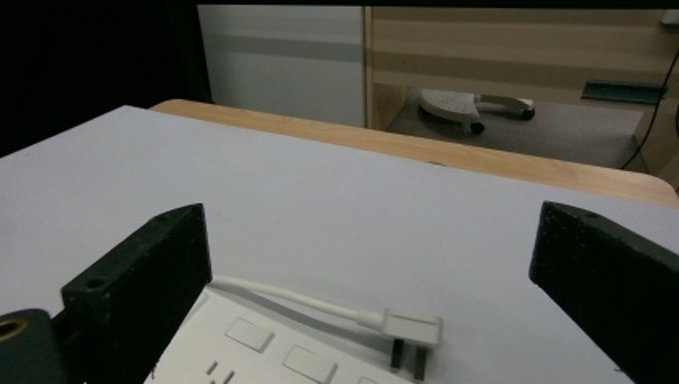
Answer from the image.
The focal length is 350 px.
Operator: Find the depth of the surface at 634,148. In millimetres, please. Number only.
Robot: 1534
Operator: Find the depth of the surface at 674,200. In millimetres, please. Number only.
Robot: 359
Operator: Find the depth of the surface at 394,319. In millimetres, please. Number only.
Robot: 210
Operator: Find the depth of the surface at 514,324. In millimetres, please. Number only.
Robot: 239
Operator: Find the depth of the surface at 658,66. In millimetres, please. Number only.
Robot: 1095
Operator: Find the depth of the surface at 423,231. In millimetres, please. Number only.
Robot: 319
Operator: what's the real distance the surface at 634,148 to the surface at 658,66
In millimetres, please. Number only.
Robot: 571
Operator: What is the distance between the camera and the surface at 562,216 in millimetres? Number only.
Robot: 85
